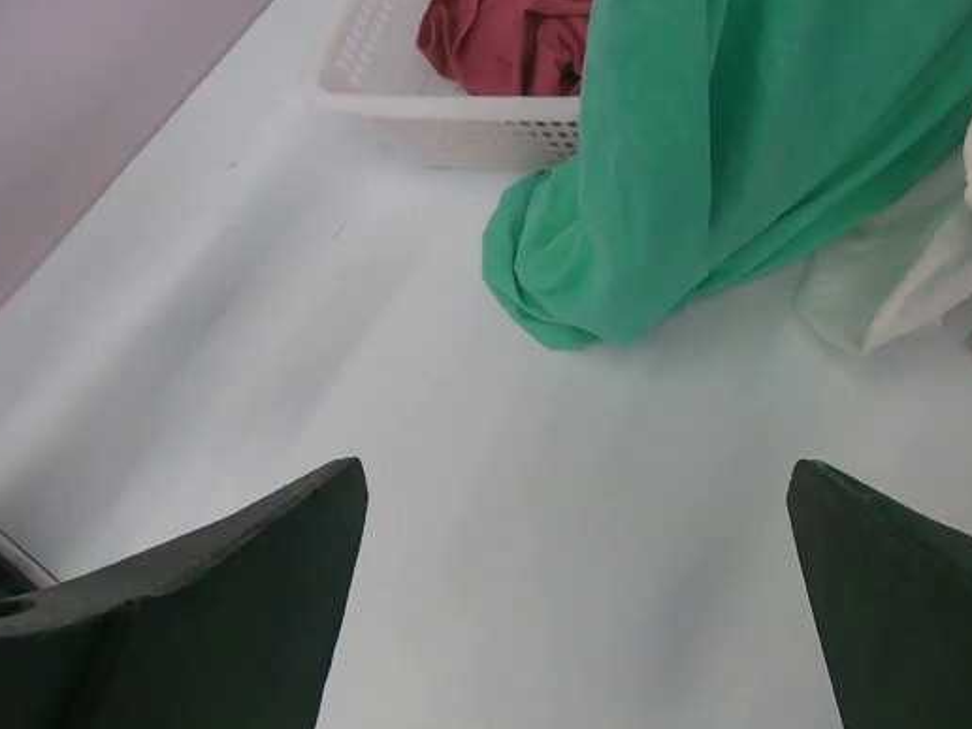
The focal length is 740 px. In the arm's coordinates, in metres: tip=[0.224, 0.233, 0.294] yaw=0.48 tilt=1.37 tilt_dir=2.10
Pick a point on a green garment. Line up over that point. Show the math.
Green garment: at (780, 80)
Going straight down, the gripper lands at: (702, 655)
Error right in the picture: about 0.060 m
Error up in the picture: about 0.157 m
Picture right, in the arm's axes = (cos(yaw), sin(yaw)) = (cos(0.48), sin(0.48)) = (0.887, 0.462)
Picture up, in the arm's axes = (-sin(yaw), cos(yaw)) = (-0.462, 0.887)
Move = error right * picture right + error up * picture up = 0.060 * (0.887, 0.462) + 0.157 * (-0.462, 0.887) = (-0.019, 0.167) m
New position = tip + move = (0.224, 0.233) + (-0.019, 0.167) = (0.205, 0.400) m
Distance to move = sqrt((-0.019)^2 + 0.167^2) = 0.168 m
Lined up before the move (within 0.02 m)? 0.168 >= 0.02, so no
